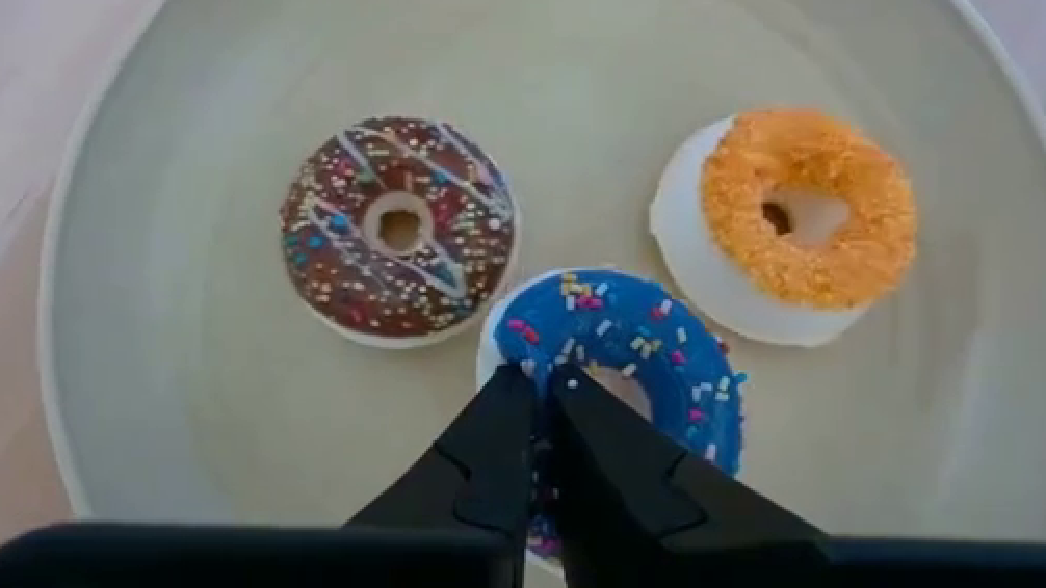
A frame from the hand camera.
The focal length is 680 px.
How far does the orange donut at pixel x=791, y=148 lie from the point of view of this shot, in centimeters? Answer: 13.0cm
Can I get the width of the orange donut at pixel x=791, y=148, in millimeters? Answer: 41mm
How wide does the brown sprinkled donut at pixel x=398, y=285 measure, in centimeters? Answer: 4.5cm
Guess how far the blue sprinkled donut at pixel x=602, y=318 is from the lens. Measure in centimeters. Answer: 10.9cm
